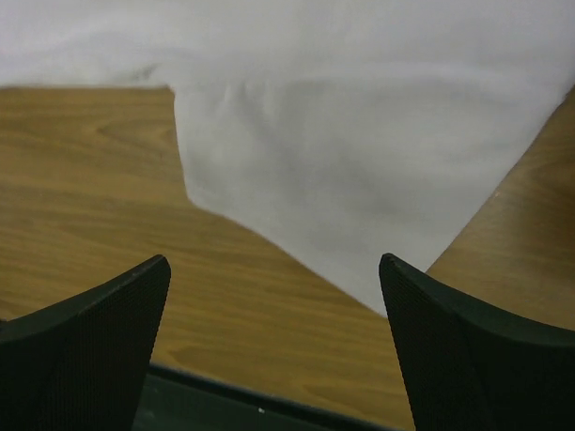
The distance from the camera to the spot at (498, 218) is 18.4 cm.
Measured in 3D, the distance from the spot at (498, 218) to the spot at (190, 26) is 18.6 cm.
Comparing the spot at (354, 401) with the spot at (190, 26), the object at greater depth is the spot at (354, 401).
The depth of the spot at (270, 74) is 18.8 cm.
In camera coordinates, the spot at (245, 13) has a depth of 18.0 cm.
